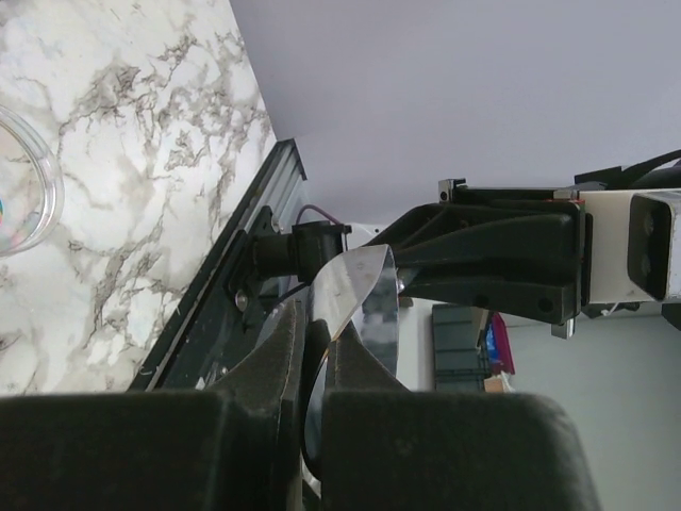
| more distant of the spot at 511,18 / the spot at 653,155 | spot at 653,155 |
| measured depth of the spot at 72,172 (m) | 0.330 |
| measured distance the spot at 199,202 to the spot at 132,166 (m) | 0.112 |
